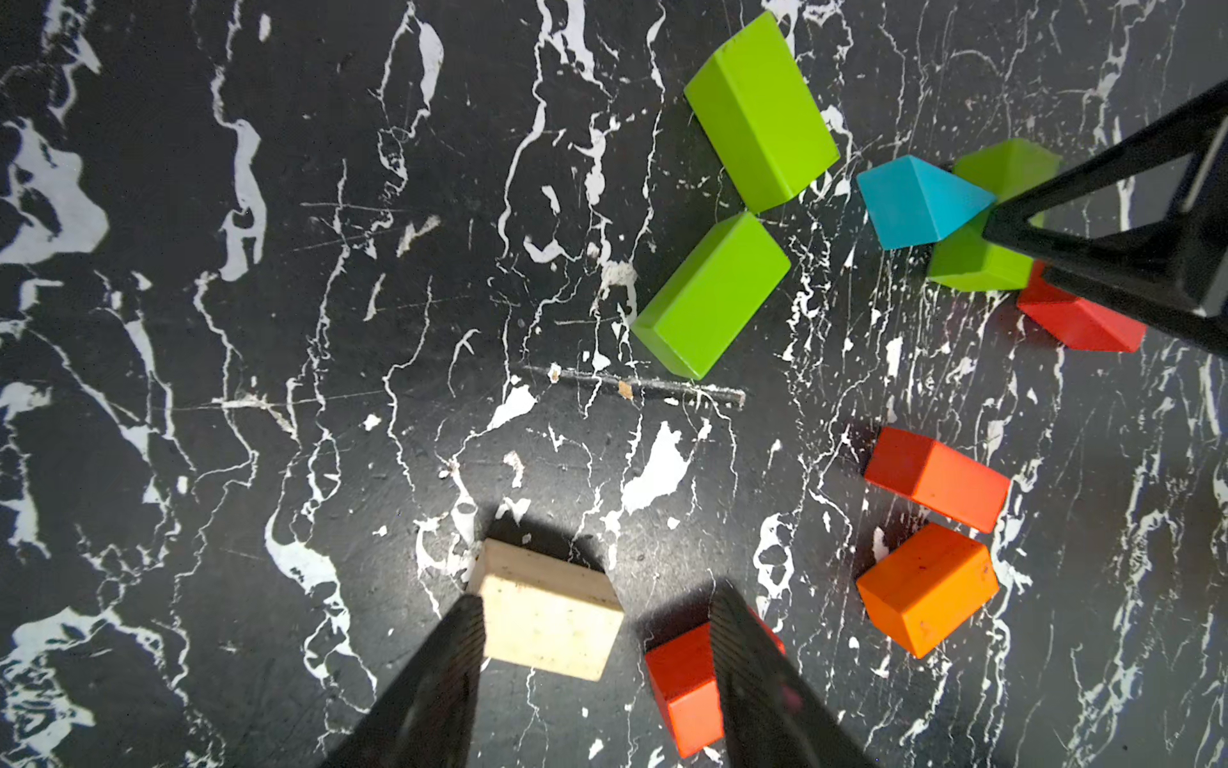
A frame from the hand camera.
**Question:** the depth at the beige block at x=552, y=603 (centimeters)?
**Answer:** 16

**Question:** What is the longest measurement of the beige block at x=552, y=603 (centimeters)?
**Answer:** 6

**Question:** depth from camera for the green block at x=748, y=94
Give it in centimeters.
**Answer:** 16

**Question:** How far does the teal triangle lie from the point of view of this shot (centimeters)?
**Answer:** 19

